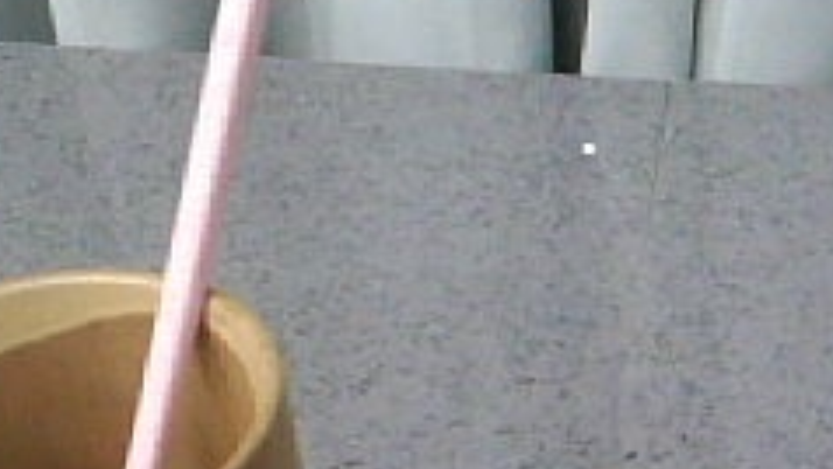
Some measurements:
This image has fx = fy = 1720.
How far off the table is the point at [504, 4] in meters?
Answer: 0.024
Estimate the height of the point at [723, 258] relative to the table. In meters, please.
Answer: 0.000
